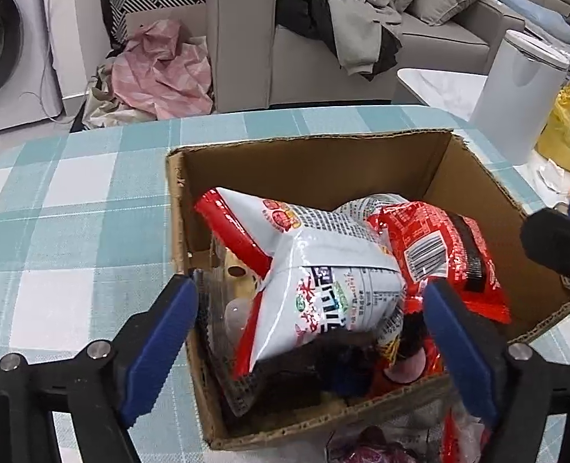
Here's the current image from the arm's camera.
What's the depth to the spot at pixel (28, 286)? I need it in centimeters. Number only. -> 22.8
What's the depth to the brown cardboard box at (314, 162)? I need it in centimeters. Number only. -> 21.3
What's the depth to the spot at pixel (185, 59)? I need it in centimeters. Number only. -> 136.1
